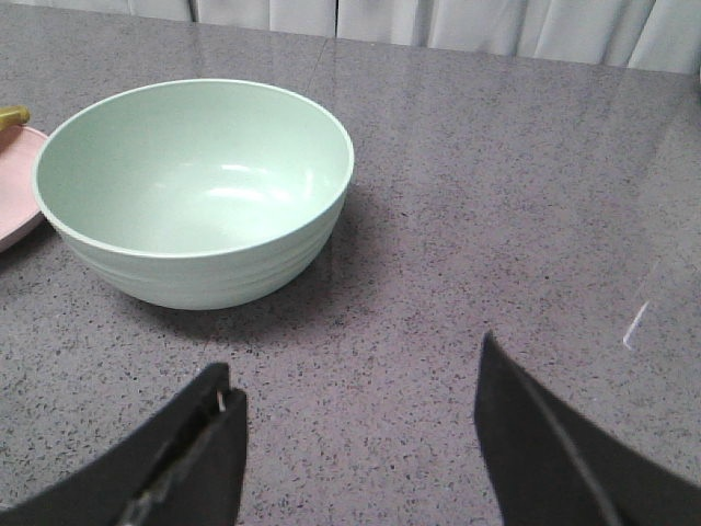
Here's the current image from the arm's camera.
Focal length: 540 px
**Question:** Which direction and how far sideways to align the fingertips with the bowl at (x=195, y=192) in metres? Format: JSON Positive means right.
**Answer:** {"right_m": -0.129}

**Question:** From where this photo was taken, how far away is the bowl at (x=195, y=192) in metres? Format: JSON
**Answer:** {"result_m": 0.440}

